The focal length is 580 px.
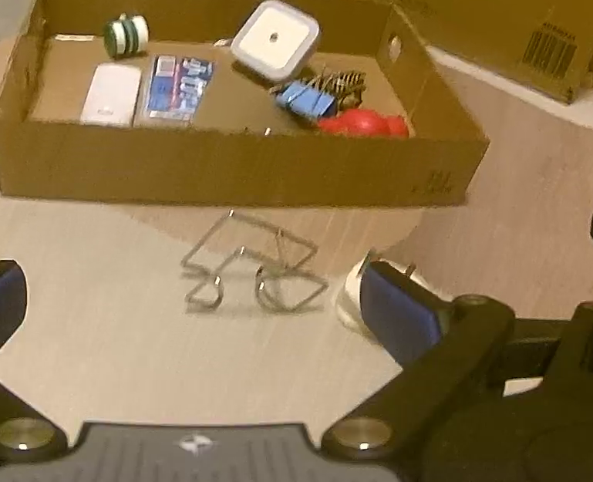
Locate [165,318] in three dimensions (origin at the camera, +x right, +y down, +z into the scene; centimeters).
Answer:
(-7.2, 4.5, 31.8)

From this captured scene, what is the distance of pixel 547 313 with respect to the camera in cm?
38.6

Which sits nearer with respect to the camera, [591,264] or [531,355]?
[531,355]

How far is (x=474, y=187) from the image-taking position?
0.464 meters

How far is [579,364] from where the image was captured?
81mm

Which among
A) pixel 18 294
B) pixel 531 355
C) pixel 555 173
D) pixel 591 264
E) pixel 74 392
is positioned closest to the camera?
pixel 531 355

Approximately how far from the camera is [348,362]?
1.080ft

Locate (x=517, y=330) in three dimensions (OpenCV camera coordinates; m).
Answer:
(0.039, 0.017, 0.096)

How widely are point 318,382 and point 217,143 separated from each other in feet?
0.498

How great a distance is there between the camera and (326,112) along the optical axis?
1.411ft

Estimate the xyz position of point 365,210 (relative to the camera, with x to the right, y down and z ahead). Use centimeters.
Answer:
(5.0, -2.1, 41.5)

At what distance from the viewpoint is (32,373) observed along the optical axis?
27.1 cm

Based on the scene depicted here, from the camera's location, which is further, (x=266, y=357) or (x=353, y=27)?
(x=353, y=27)

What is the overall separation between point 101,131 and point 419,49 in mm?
296

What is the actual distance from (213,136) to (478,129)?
0.197m

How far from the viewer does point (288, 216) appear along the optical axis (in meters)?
0.392

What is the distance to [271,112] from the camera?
0.427 metres

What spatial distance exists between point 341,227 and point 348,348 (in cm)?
9.7

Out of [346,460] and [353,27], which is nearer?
[346,460]

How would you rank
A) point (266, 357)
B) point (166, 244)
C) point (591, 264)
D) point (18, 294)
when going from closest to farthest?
point (18, 294), point (266, 357), point (166, 244), point (591, 264)

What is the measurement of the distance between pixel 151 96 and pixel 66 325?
184mm

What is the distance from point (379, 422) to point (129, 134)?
284 mm

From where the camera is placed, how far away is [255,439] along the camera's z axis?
6.6 centimetres
